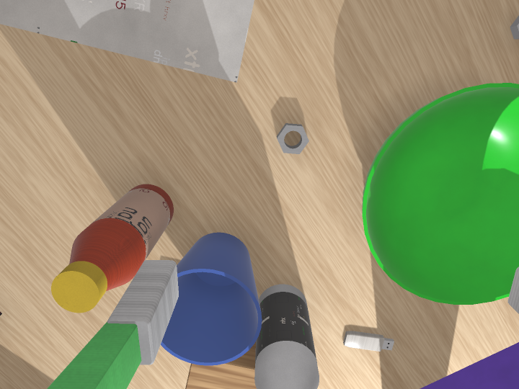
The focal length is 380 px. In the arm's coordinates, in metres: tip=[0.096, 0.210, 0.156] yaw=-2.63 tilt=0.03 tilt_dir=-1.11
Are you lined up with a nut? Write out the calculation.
Nut: at (297, 147)
Going straight down, the gripper lands at: (292, 142)
Error right in the image ~ 0.003 m
Error up in the image ~ -0.002 m
Image right, in the arm's axes = (cos(yaw), sin(yaw)) = (cos(-2.63), sin(-2.63)) = (-0.872, -0.490)
Image up, in the arm's axes = (-sin(yaw), cos(yaw)) = (0.490, -0.872)
Move = error right * image right + error up * image up = 0.003 * (-0.872, -0.490) + (-0.002) * (0.490, -0.872) = (-0.004, 0.000) m
Goal = tip + move = (0.096, 0.210) + (-0.004, 0.000) = (0.092, 0.210) m
Distance to move = sqrt((-0.004)**2 + 0.000**2) = 0.004 m
Lined up (within 0.02 m)? 0.004 < 0.02, so yes
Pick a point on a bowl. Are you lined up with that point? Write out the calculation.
Bowl: at (449, 197)
Going straight down, the gripper lands at: (292, 142)
Error right in the image ~ 0.153 m
Error up in the image ~ -0.052 m
Image right, in the arm's axes = (cos(yaw), sin(yaw)) = (cos(-2.63), sin(-2.63)) = (-0.872, -0.490)
Image up, in the arm's axes = (-sin(yaw), cos(yaw)) = (0.490, -0.872)
Move = error right * image right + error up * image up = 0.153 * (-0.872, -0.490) + (-0.052) * (0.490, -0.872) = (-0.159, -0.030) m
Goal = tip + move = (0.096, 0.210) + (-0.159, -0.030) = (-0.063, 0.180) m
Distance to move = sqrt((-0.159)**2 + (-0.030)**2) = 0.162 m
Lined up (within 0.02 m)? 0.162 >= 0.02, so no
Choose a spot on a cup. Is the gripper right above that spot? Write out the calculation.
Cup: at (214, 303)
Going straight down, the gripper lands at: (292, 142)
Error right in the image ~ -0.076 m
Error up in the image ~ -0.157 m
Image right, in the arm's axes = (cos(yaw), sin(yaw)) = (cos(-2.63), sin(-2.63)) = (-0.872, -0.490)
Image up, in the arm's axes = (-sin(yaw), cos(yaw)) = (0.490, -0.872)
Move = error right * image right + error up * image up = -0.076 * (-0.872, -0.490) + (-0.157) * (0.490, -0.872) = (-0.011, 0.174) m
Goal = tip + move = (0.096, 0.210) + (-0.011, 0.174) = (0.085, 0.384) m
Distance to move = sqrt((-0.011)**2 + 0.174**2) = 0.174 m
Lined up (within 0.02 m)? 0.174 >= 0.02, so no
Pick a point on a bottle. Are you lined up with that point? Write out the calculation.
Bottle: at (113, 248)
Going straight down, the gripper lands at: (292, 142)
Error right in the image ~ -0.130 m
Error up in the image ~ -0.053 m
Image right, in the arm's axes = (cos(yaw), sin(yaw)) = (cos(-2.63), sin(-2.63)) = (-0.872, -0.490)
Image up, in the arm's axes = (-sin(yaw), cos(yaw)) = (0.490, -0.872)
Move = error right * image right + error up * image up = -0.130 * (-0.872, -0.490) + (-0.053) * (0.490, -0.872) = (0.087, 0.110) m
Goal = tip + move = (0.096, 0.210) + (0.087, 0.110) = (0.183, 0.320) m
Distance to move = sqrt(0.087**2 + 0.110**2) = 0.140 m
Lined up (within 0.02 m)? 0.140 >= 0.02, so no
